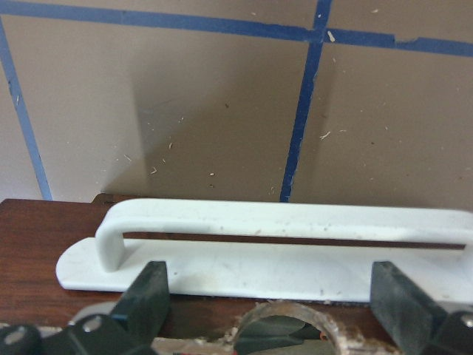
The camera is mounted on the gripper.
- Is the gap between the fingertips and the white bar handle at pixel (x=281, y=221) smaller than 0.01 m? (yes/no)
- No
